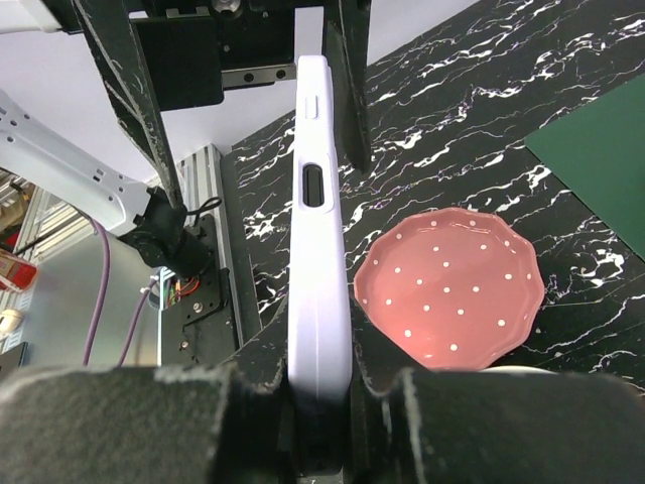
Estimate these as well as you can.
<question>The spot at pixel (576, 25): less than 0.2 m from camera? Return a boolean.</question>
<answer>false</answer>
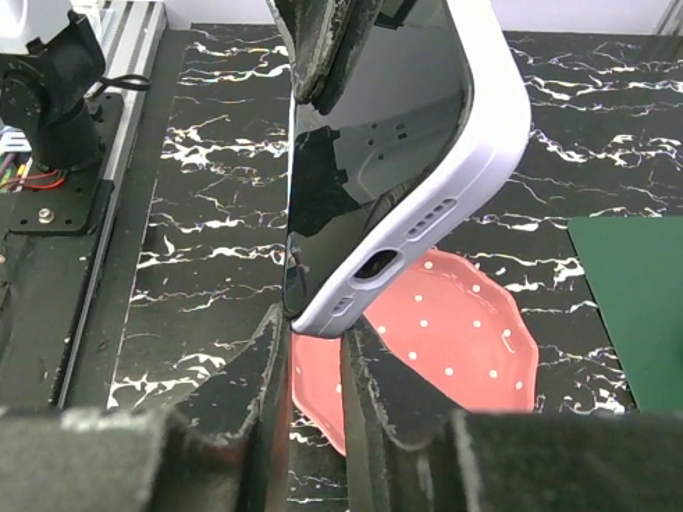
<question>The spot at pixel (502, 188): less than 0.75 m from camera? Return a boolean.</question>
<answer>true</answer>
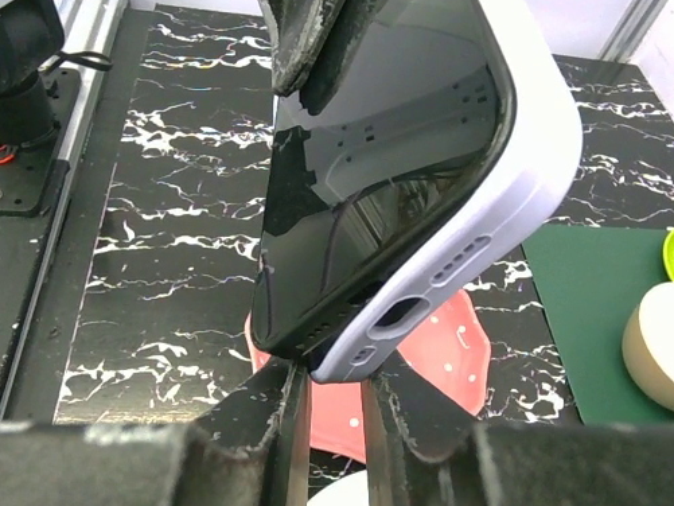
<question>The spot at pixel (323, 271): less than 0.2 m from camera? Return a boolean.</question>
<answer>true</answer>
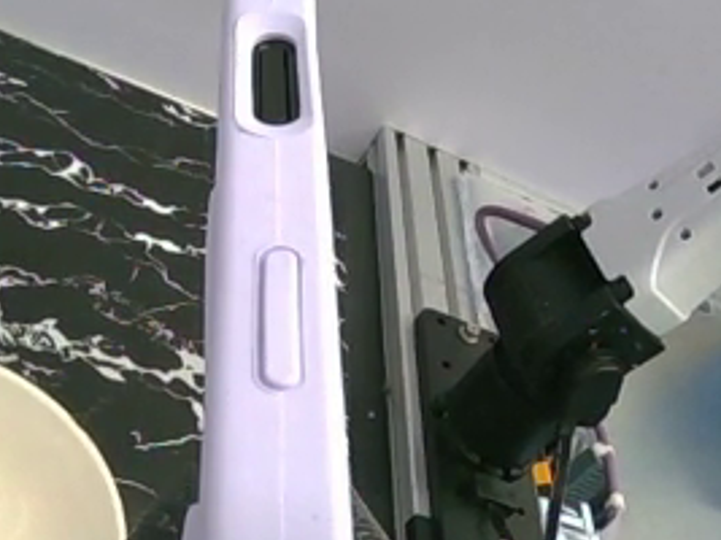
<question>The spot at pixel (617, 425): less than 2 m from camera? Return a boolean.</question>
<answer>true</answer>
